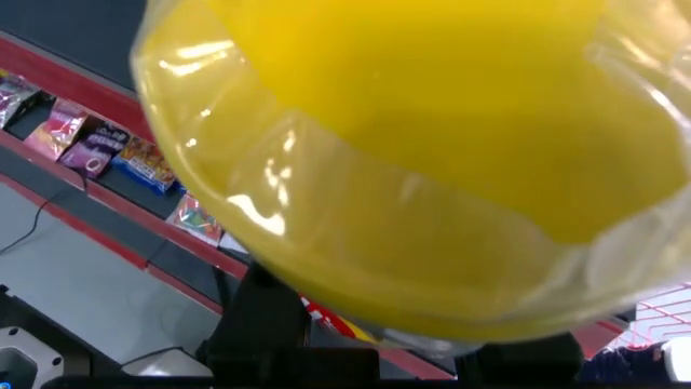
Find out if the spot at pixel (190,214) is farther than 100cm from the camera no
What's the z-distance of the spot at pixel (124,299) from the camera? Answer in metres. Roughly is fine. The camera is 1.11m from the spot at pixel (124,299).
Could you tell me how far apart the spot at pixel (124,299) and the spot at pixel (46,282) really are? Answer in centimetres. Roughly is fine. I get 28cm.
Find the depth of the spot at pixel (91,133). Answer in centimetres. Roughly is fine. Close to 84cm.
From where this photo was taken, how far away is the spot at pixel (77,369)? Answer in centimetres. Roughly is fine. Looks like 35cm.
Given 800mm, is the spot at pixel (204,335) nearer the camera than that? no
